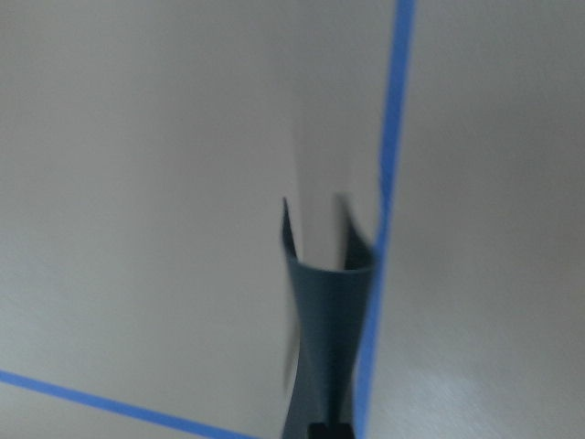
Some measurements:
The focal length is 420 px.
1. depth of pixel x=305, y=85
Tell me briefly.
Roughly 26.2 centimeters.
2. Compare the depth of pixel x=306, y=142 and pixel x=85, y=146. Which is farther? Answer in a sentence.
Pixel x=85, y=146 lies farther out.
3. Let me check the distance from pixel x=232, y=287 to pixel x=186, y=303. Tell me briefly.
Close to 4.0 centimeters.
4. Could you figure out which of pixel x=340, y=354 and pixel x=271, y=144 is farther away? Tell me briefly.
Pixel x=271, y=144, by depth.
5. how far away is pixel x=271, y=144 from pixel x=306, y=142
Tell me briefly.
About 2.4 centimeters apart.
